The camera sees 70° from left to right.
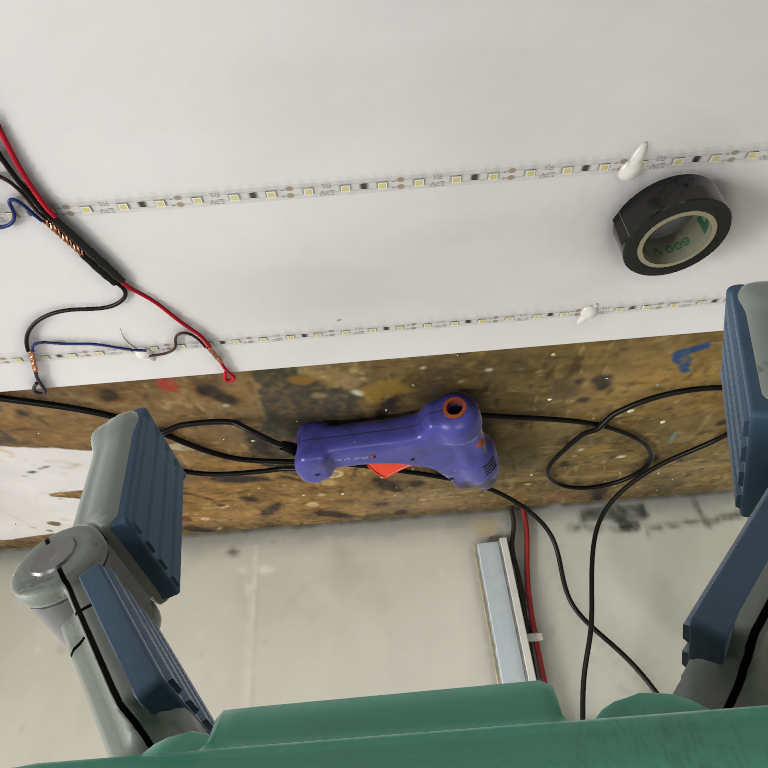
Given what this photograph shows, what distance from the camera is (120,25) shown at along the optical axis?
0.188m

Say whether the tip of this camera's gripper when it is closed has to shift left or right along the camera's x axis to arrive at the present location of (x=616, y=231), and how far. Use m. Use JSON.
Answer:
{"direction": "right", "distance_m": 0.107}

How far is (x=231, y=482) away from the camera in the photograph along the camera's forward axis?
545 mm

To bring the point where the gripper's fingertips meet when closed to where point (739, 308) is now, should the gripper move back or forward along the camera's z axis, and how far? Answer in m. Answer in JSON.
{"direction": "back", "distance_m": 0.025}

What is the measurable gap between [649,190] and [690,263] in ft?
0.159

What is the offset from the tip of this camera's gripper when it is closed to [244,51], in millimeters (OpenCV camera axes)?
(-58, -121, 70)

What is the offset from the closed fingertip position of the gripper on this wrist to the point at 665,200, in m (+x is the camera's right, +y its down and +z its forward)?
(0.119, -0.085, 0.123)

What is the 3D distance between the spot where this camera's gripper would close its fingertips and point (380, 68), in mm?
143

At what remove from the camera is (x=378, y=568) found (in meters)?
0.633

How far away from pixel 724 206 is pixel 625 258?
0.149 feet

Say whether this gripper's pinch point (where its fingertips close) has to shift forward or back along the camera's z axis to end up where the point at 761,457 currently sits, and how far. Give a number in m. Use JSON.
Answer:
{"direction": "back", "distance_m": 0.044}

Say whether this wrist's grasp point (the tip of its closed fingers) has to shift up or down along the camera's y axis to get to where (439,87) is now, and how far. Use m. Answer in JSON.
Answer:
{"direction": "up", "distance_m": 0.116}

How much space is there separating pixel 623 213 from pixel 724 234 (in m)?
0.049

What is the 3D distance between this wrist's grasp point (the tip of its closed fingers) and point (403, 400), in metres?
0.308

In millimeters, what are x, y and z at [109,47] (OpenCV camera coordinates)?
(-96, -118, 193)

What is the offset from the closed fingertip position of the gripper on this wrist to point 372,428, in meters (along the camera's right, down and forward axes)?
(-0.017, 0.033, 0.310)

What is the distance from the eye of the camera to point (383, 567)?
2.078ft

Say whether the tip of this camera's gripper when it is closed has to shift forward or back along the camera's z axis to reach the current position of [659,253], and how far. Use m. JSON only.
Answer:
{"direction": "forward", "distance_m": 0.156}

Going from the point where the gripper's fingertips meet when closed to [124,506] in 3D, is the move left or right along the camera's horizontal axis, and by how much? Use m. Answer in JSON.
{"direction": "left", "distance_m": 0.056}

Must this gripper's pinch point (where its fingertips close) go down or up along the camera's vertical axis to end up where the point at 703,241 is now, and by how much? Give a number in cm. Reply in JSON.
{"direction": "up", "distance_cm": 7.1}
